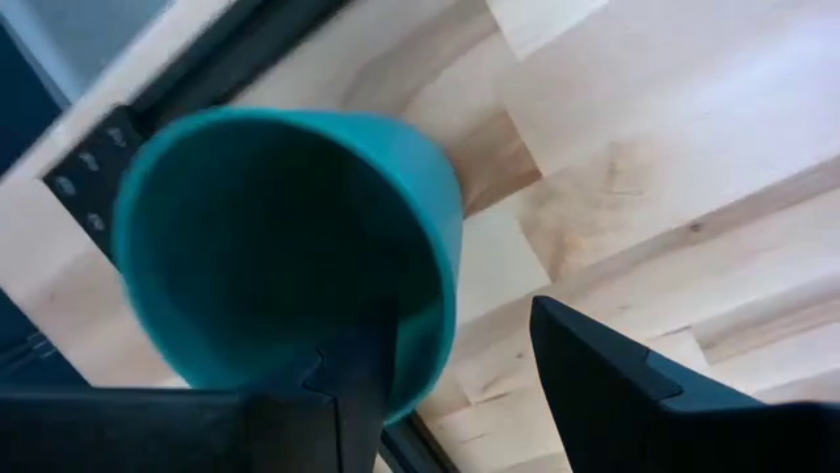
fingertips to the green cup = 89 millimetres
